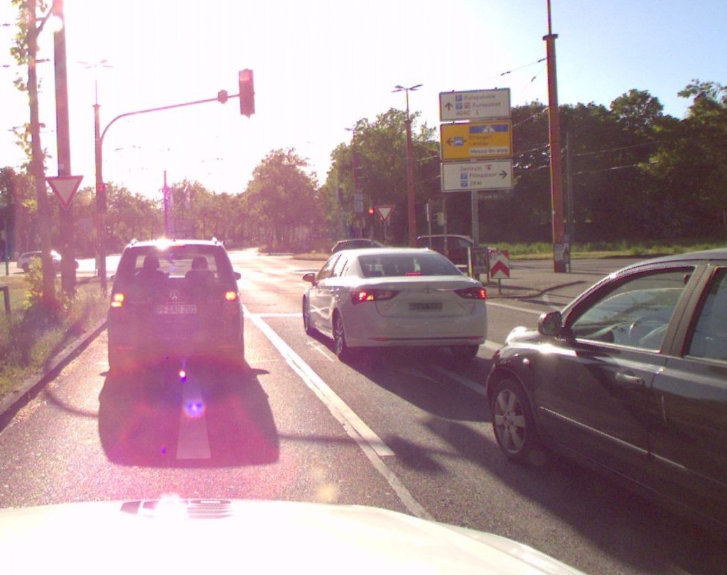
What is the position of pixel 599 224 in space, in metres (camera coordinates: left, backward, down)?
(-20.86, -73.40, -6.10)

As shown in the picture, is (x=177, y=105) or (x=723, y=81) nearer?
(x=177, y=105)

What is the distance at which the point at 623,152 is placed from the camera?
221ft

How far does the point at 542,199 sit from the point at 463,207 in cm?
690

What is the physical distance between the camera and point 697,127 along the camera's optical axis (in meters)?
72.4

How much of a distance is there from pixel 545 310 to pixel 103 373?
207 inches

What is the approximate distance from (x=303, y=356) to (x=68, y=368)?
10.4 ft

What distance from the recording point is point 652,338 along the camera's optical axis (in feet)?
13.3

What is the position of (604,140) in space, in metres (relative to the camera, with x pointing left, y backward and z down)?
(-19.65, -67.16, -12.79)

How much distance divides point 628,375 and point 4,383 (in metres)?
5.35

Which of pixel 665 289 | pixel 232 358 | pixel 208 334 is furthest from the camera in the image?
pixel 232 358

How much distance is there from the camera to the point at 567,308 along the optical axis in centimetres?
478

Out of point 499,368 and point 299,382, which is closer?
point 499,368

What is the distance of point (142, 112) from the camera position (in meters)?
16.7

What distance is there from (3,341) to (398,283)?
518 cm

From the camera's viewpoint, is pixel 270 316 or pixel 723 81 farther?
pixel 723 81

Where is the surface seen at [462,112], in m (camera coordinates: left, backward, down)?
(-2.91, -23.68, -5.63)

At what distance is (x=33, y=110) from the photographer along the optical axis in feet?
36.4

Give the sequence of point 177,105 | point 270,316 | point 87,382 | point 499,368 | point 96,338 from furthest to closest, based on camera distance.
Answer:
point 177,105, point 270,316, point 96,338, point 87,382, point 499,368

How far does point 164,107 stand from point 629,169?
56836mm

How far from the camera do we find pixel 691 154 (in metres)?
72.0

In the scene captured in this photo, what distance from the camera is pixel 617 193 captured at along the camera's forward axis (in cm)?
6814

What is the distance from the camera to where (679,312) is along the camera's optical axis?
392 cm
